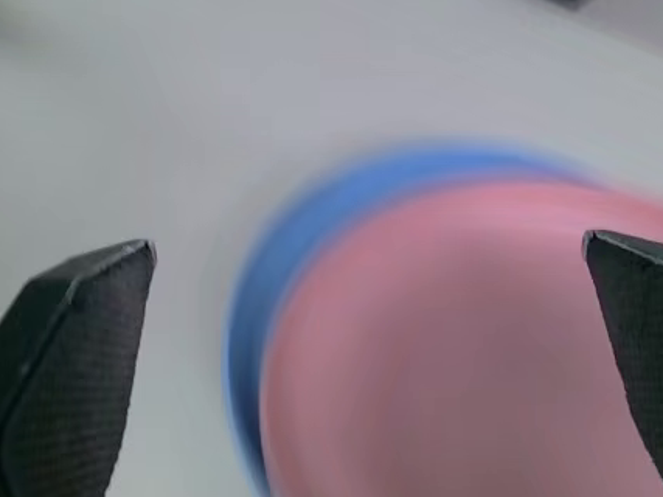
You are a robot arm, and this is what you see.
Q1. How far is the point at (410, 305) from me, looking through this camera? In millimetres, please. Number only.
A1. 245

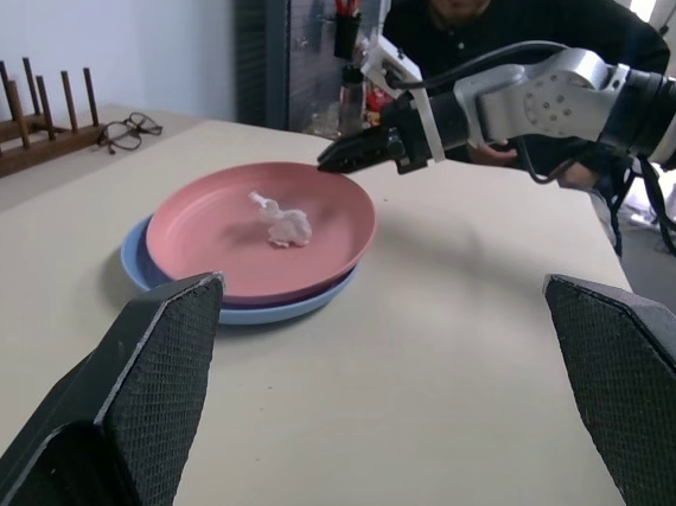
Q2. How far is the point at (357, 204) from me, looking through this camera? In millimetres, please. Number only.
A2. 419

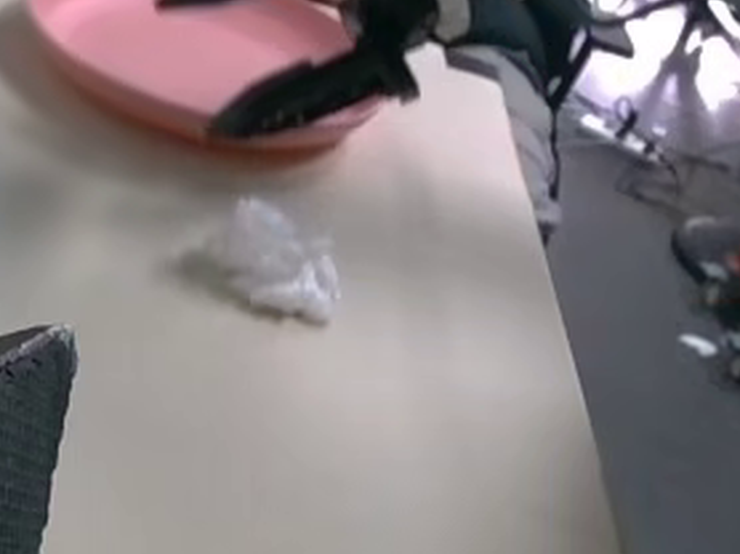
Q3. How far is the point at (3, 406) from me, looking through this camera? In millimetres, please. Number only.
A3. 85

